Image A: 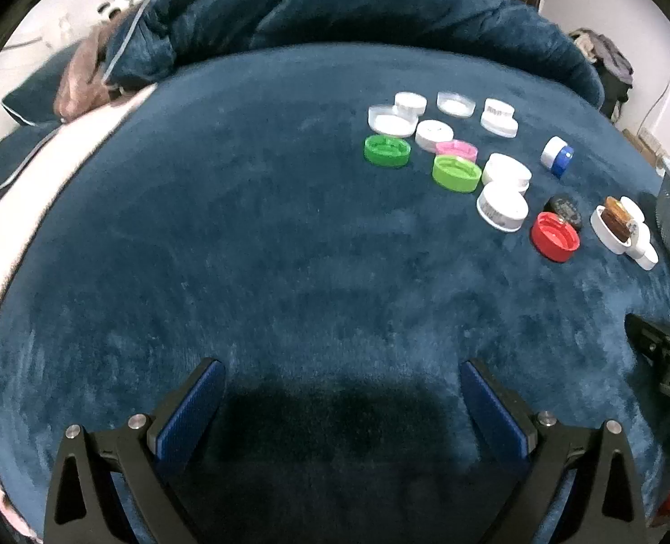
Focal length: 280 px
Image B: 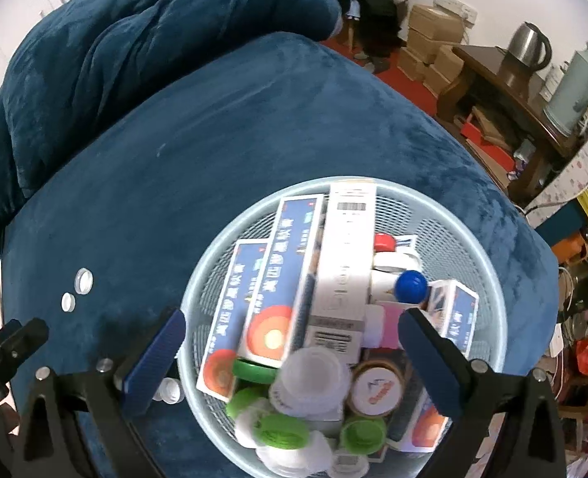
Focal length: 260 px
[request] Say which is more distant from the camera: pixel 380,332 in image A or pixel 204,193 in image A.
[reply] Pixel 204,193 in image A is farther.
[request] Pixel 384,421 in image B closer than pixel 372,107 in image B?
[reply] yes
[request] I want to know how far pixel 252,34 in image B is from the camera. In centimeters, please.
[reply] I'd estimate 45.2 centimetres.
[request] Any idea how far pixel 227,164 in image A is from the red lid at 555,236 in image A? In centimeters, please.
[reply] Close to 20.0 centimetres.
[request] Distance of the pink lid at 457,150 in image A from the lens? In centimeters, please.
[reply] It's 15.4 centimetres away.
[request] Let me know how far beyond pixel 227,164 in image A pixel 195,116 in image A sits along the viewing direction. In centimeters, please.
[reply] Roughly 6.5 centimetres.
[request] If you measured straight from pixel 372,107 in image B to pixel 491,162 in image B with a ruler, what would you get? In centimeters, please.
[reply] I get 78.4 centimetres.
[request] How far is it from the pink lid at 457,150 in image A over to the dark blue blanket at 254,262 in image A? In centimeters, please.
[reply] I'd say 14.0 centimetres.
